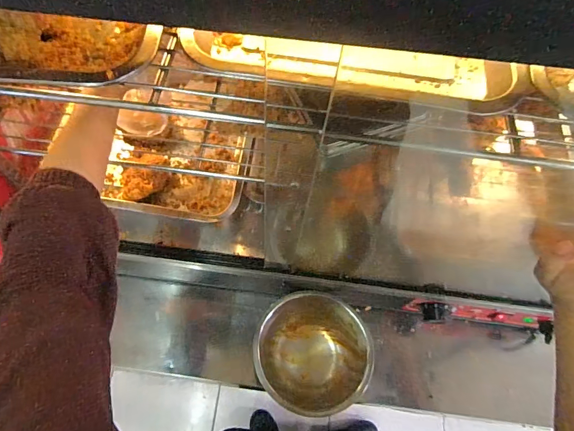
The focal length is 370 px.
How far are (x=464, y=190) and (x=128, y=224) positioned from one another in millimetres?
503

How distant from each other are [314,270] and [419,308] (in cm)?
17.5

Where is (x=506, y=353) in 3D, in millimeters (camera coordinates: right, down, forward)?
(380, 241, 669)

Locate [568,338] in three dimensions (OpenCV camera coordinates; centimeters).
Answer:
(27.3, 12.0, 37.9)

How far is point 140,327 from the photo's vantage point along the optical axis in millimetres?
613

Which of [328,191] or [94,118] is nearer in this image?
[94,118]

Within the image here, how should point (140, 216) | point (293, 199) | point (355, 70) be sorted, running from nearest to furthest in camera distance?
point (355, 70) → point (140, 216) → point (293, 199)

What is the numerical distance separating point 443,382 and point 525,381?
11.8 centimetres

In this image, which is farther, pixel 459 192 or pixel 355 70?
pixel 459 192

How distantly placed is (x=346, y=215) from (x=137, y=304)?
0.377 m

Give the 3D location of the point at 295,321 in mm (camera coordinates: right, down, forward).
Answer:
(12, 179, 629)

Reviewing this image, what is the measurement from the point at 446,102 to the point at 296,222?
1.210 feet

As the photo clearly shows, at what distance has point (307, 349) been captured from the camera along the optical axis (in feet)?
2.019

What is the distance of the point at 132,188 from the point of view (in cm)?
53.1

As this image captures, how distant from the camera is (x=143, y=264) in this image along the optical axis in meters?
0.618

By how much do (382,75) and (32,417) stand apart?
346mm

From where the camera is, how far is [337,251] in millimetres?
607

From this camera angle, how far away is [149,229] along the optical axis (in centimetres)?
55.0

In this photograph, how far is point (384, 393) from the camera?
0.653 meters

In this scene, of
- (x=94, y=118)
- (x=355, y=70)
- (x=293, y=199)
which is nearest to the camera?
(x=355, y=70)

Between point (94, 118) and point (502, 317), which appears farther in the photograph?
point (502, 317)

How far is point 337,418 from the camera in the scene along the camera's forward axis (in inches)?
50.77

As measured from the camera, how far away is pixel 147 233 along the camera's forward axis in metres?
0.549
